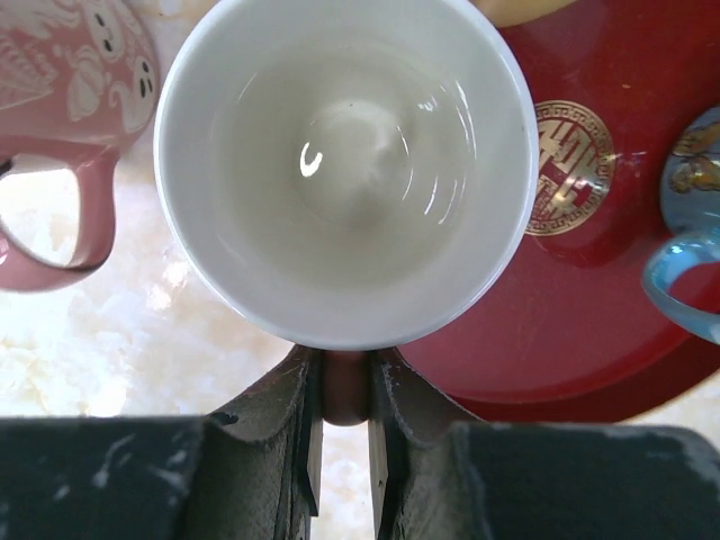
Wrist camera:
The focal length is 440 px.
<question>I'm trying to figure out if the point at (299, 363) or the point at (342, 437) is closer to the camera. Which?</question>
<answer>The point at (299, 363)</answer>
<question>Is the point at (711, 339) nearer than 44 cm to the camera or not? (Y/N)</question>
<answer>Y</answer>
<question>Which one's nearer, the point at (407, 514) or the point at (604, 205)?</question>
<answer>The point at (407, 514)</answer>
